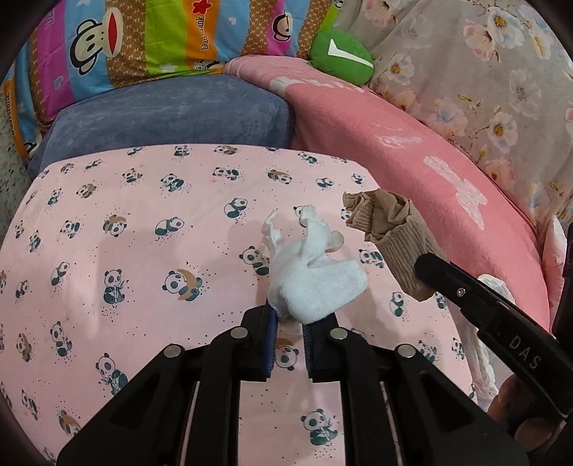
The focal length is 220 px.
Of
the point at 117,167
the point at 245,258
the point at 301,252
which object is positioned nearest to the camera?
the point at 301,252

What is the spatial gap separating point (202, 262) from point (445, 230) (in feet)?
1.44

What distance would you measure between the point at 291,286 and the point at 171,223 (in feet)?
0.58

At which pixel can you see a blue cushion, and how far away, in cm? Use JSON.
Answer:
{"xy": [172, 111], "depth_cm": 39.3}

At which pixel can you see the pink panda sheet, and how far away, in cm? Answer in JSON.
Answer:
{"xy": [143, 222], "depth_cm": 20.1}

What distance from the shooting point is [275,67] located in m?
0.65

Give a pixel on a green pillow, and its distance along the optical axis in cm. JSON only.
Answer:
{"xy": [340, 54], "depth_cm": 79.5}

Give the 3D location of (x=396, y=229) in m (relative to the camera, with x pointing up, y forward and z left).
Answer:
(0.004, 0.132, -0.069)

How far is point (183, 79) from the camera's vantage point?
56.9cm

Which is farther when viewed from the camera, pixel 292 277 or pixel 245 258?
pixel 245 258

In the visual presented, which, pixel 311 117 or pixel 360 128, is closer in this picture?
pixel 360 128

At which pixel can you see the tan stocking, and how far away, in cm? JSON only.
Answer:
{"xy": [394, 233], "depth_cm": 13.3}

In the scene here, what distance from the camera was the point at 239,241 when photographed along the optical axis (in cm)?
22.2

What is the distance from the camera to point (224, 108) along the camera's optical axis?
47.4 centimetres

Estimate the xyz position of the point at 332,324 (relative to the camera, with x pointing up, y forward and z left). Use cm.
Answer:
(-3.8, 8.7, -1.7)

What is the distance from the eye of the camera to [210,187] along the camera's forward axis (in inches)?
10.07

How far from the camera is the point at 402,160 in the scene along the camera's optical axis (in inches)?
15.99

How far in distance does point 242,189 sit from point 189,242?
0.328 feet

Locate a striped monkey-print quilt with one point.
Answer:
(150,39)

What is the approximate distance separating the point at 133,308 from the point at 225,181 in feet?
0.62

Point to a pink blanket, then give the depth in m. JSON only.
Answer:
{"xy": [412, 151], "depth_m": 0.447}

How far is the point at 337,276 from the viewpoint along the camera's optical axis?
0.331 ft

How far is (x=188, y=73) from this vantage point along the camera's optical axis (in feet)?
1.95
